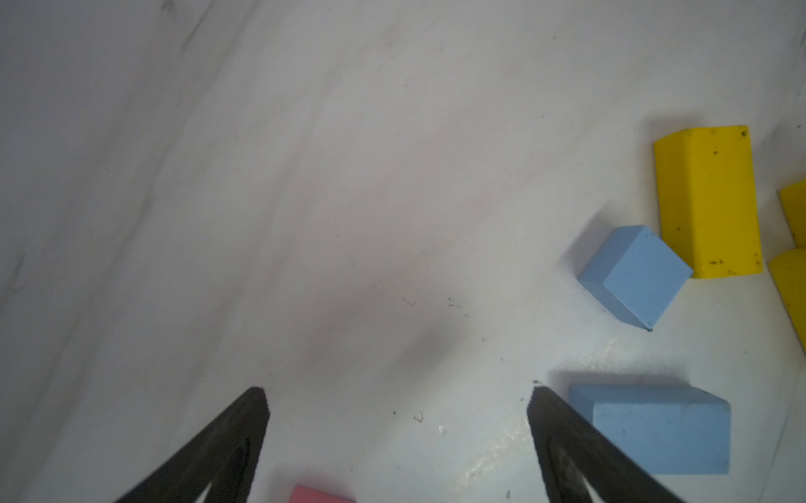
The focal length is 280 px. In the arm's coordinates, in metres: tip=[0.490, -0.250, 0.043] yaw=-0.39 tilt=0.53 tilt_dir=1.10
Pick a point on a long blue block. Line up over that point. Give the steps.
Long blue block: pixel (667, 425)
Where the gripper would land: (396, 371)
Error right in the picture ~ 0.111 m
Error up in the picture ~ -0.019 m
Picture right, in the arm's axes = (cos(yaw), sin(yaw)) = (cos(-0.39), sin(-0.39)) = (0.925, -0.380)
Picture up, in the arm's axes = (-sin(yaw), cos(yaw)) = (0.380, 0.925)
Move = error right * picture right + error up * picture up = 0.111 * (0.925, -0.380) + (-0.019) * (0.380, 0.925) = (0.095, -0.060) m
New position = tip + move = (0.490, -0.250) + (0.095, -0.060) = (0.585, -0.310) m
Distance to move = sqrt(0.095**2 + (-0.060)**2) = 0.112 m
Lined up before the move (within 0.02 m)? 0.112 >= 0.02, so no
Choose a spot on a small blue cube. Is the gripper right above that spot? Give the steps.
Small blue cube: pixel (636, 275)
Where the gripper would land: (396, 371)
Error right in the picture ~ 0.097 m
Error up in the picture ~ 0.039 m
Picture right, in the arm's axes = (cos(yaw), sin(yaw)) = (cos(-0.39), sin(-0.39)) = (0.925, -0.380)
Picture up, in the arm's axes = (-sin(yaw), cos(yaw)) = (0.380, 0.925)
Move = error right * picture right + error up * picture up = 0.097 * (0.925, -0.380) + 0.039 * (0.380, 0.925) = (0.105, -0.001) m
New position = tip + move = (0.490, -0.250) + (0.105, -0.001) = (0.595, -0.251) m
Distance to move = sqrt(0.105**2 + (-0.001)**2) = 0.105 m
Lined up (within 0.02 m)? 0.105 >= 0.02, so no
